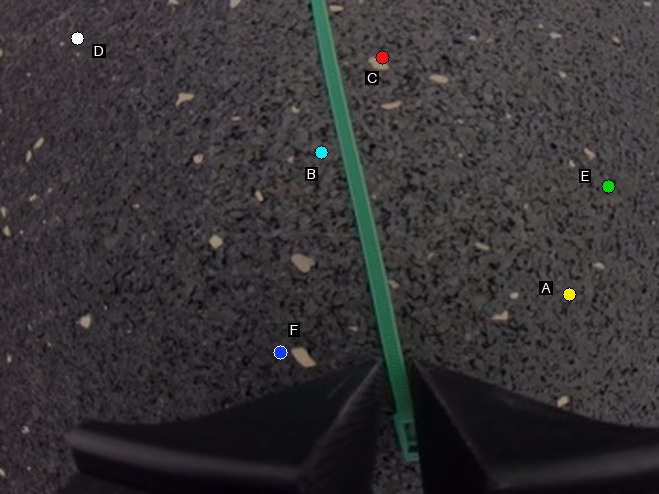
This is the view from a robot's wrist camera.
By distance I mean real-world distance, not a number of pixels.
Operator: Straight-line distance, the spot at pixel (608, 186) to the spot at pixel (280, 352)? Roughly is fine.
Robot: ~12 centimeters
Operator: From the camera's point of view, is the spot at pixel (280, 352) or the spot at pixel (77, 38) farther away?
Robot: The spot at pixel (77, 38) is further.
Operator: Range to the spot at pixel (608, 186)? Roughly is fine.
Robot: It's about 12 centimeters away.
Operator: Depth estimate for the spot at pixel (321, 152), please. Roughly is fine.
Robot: The spot at pixel (321, 152) sits about 12 centimeters away.
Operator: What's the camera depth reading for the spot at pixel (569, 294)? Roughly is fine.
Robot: 11 centimeters or so.
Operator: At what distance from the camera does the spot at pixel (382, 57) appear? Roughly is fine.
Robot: 13 centimeters, roughly.
